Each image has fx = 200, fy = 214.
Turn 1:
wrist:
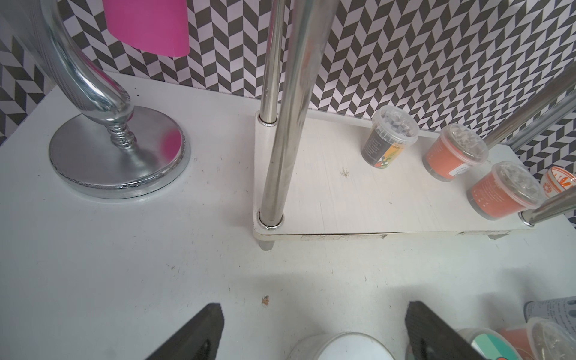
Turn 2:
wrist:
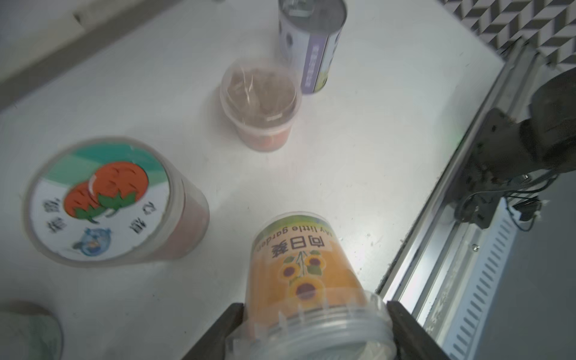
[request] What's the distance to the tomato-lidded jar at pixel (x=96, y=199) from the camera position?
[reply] Roughly 5.3 inches.
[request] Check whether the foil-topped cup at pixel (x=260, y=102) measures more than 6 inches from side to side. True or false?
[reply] false
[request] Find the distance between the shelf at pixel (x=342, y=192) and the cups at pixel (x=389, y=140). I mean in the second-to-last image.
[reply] About 3.7 inches, straight-line.
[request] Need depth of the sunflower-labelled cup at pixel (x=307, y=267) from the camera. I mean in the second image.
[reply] That's 3.2 inches.
